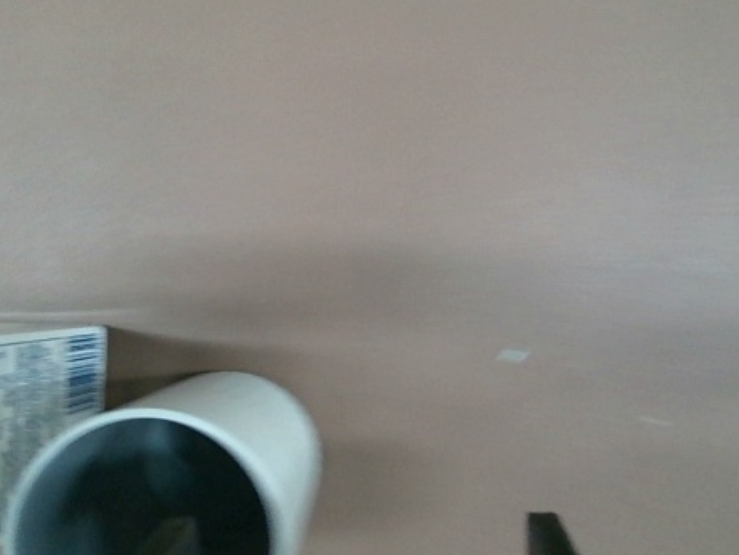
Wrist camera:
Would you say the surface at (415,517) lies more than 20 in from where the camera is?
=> No
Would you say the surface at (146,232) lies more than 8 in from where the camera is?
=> Yes
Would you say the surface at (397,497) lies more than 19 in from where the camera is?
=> No
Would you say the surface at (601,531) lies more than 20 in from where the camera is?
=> No
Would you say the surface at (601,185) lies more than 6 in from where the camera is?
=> Yes
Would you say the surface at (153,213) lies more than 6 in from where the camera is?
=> Yes
